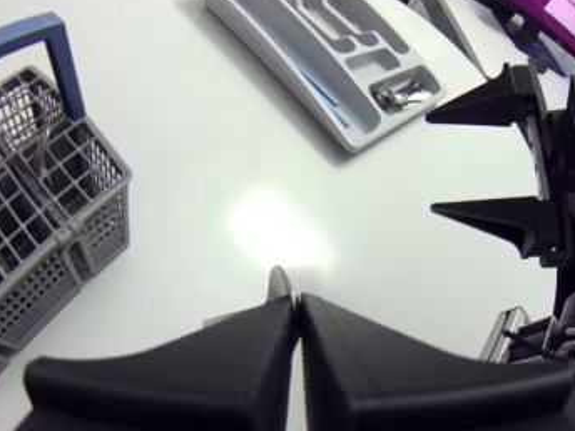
Q: From the camera, how far is the surface at [534, 86]?
A: 23.1 centimeters
Q: Work out how far the surface at [417, 44] is from the camera's viewpoint.
A: 69.7 centimeters
Q: The surface at [4, 246] or the surface at [219, 99], farther from camera?
A: the surface at [219, 99]
Q: Tell me the distance from the camera to the surface at [104, 74].
A: 40.2 centimeters
Q: Depth of the surface at [162, 42] from the viewer?
A: 45.7 centimeters
Q: How much distance lies between the surface at [104, 74] and the surface at [417, 44], point to point?
A: 60.2 centimeters
Q: From the camera, how far is the surface at [505, 346]?
A: 38.1 centimeters
Q: From the surface at [505, 346], how far is the surface at [219, 99]?
A: 46.1 centimeters
